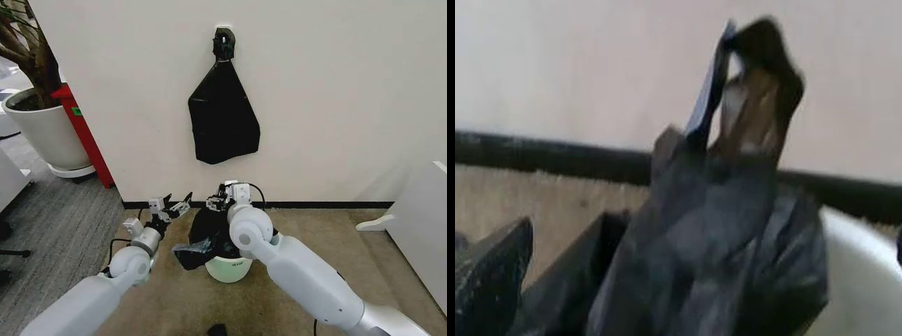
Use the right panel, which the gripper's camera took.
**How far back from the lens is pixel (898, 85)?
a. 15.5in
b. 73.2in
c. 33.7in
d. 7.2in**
a

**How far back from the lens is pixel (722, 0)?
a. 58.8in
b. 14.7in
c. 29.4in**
b

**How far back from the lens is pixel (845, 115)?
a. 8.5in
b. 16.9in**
b

